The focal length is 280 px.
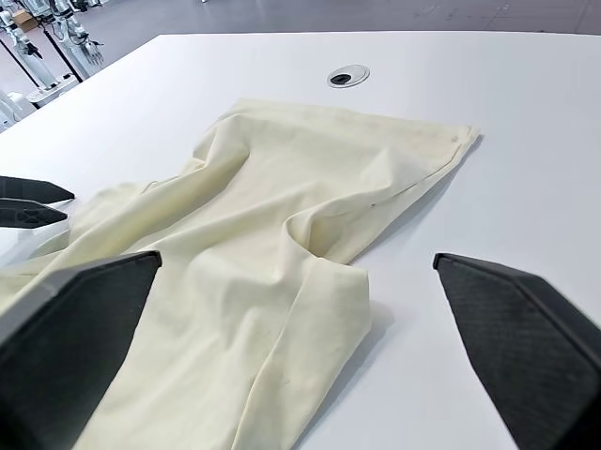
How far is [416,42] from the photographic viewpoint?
41.4cm

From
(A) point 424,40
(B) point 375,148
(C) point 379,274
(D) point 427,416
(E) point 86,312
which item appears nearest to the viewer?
(E) point 86,312

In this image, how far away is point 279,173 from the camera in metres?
0.31

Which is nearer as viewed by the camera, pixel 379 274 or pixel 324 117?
pixel 379 274

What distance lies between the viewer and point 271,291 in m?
0.20

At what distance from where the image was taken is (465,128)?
0.914ft

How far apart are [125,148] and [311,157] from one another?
30.0cm

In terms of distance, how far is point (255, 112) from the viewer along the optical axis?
39.9 cm

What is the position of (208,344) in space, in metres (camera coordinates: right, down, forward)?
(-0.065, 0.073, 0.203)

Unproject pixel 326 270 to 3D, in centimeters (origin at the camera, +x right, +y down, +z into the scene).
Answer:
(1.7, 1.8, 18.1)

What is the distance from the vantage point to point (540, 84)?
0.970 feet

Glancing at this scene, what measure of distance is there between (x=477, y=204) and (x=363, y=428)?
18.2cm

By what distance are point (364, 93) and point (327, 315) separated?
309mm

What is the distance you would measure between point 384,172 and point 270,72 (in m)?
0.33

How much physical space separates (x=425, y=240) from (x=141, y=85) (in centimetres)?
64.0

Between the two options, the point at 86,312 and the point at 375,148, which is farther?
the point at 375,148

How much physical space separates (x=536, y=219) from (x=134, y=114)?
1.901 feet

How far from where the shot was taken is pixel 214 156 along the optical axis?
1.066 feet

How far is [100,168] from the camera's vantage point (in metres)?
0.40

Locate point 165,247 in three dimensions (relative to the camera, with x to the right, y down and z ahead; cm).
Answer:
(-12.3, 0.5, 26.0)

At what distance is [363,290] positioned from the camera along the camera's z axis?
0.575 feet

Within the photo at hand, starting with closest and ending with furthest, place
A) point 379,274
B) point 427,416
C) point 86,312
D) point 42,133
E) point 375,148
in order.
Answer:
point 86,312 → point 427,416 → point 379,274 → point 375,148 → point 42,133

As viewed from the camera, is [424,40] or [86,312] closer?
[86,312]
